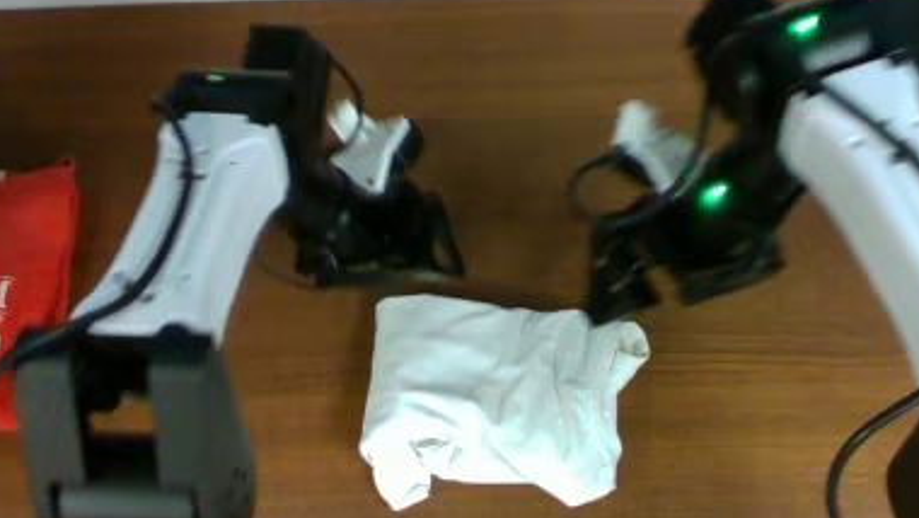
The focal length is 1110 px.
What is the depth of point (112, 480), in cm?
53.6
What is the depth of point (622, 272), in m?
0.706
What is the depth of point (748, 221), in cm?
69.3
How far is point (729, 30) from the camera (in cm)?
67.0
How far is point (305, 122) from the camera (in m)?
0.695
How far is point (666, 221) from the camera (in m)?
0.714
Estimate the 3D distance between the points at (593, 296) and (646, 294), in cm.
5.8
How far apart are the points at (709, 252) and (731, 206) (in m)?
0.039
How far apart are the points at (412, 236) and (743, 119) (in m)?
0.300
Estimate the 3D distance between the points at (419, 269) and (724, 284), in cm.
22.4
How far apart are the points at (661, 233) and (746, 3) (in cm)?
15.0
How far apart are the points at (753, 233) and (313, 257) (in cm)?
33.7
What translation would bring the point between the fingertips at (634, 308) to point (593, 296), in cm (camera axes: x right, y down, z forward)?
-3.1, -0.8, -4.9
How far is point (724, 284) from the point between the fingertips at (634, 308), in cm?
8.4
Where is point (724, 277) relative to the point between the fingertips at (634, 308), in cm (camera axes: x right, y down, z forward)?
5.5, -2.0, -6.6
